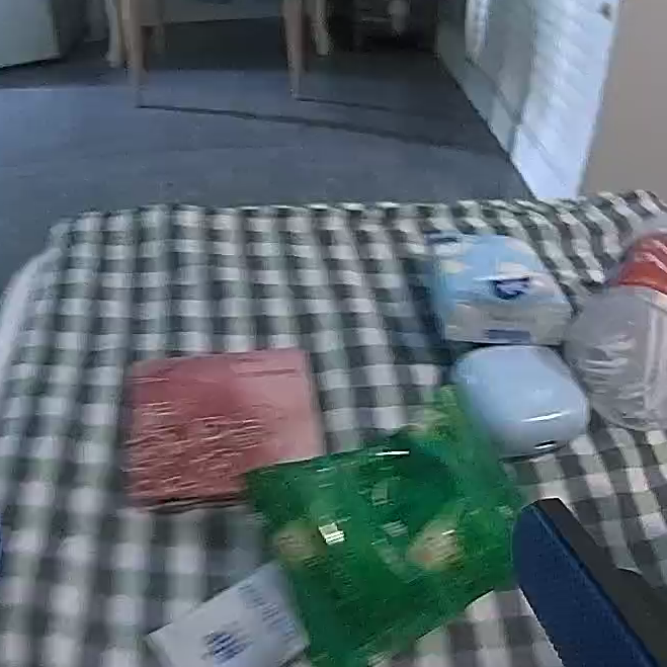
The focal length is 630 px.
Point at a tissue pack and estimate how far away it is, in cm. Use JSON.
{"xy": [497, 289], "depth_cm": 22.6}
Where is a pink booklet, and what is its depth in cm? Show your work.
Location: (219, 426)
Endpoints: (127, 436), (318, 420)
Size in pixels = √((318 - 127)² + (436 - 420)²) = 192 px
Physical size ≈ 7.1 cm
Distance from the camera = focal length · physical size / size in pixels = 630 · 7.1 / 192 = 23.3 cm
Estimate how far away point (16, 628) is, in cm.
17.4
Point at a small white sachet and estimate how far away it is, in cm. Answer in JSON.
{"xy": [224, 644], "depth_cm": 17.1}
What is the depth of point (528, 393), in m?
0.21
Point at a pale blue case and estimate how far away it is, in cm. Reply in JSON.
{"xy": [522, 401], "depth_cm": 21.0}
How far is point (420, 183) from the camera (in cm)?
132.7
